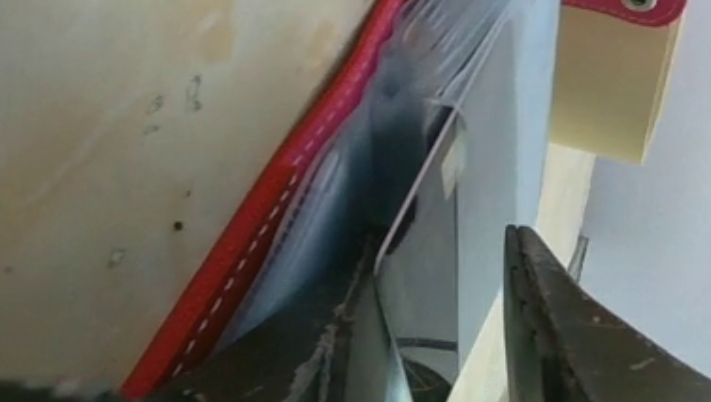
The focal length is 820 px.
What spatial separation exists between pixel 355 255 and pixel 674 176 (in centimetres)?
64.4

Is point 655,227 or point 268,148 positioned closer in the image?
point 268,148

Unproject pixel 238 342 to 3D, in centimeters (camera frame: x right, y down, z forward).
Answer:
(-1.2, 1.5, 9.2)

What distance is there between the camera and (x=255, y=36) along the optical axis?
0.101 m

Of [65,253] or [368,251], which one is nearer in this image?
[65,253]

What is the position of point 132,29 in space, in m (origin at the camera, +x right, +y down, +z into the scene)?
(-0.021, -0.017, 0.079)

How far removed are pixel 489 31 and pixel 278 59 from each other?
0.044 metres

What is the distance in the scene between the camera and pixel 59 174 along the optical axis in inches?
3.00

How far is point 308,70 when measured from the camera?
0.117m

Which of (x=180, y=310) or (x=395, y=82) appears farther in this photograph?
(x=395, y=82)

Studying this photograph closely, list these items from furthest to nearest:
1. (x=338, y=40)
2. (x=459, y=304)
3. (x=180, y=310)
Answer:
(x=459, y=304)
(x=338, y=40)
(x=180, y=310)

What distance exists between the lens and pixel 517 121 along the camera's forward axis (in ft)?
0.533

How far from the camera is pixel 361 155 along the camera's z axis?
12.6 cm

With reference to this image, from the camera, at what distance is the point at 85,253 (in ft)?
0.272

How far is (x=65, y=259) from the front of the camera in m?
0.080

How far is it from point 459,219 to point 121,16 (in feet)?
0.274

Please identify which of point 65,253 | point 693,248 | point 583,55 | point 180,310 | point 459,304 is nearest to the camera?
point 65,253

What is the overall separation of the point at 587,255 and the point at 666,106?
0.163m

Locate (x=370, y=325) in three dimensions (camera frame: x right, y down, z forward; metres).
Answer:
(0.002, 0.014, 0.097)

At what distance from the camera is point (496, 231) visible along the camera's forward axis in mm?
170

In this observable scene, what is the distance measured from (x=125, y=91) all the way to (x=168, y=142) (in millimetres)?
10

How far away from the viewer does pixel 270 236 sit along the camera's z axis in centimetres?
11.2

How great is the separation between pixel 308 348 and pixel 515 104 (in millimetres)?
84
